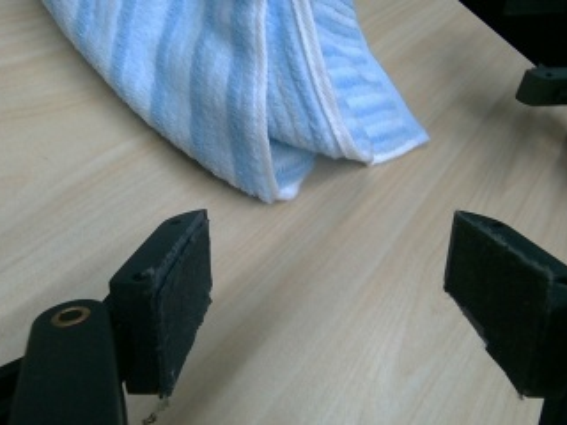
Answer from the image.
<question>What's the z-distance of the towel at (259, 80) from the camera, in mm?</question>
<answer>about 155 mm</answer>
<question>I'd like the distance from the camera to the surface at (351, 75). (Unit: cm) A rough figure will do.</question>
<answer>about 22 cm</answer>
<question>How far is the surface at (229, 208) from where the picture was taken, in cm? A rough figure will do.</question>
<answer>about 18 cm</answer>
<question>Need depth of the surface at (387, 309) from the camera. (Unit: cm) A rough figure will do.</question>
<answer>about 18 cm</answer>
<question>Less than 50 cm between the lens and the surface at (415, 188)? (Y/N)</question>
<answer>Y</answer>
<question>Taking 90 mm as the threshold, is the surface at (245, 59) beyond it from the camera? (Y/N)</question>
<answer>Y</answer>
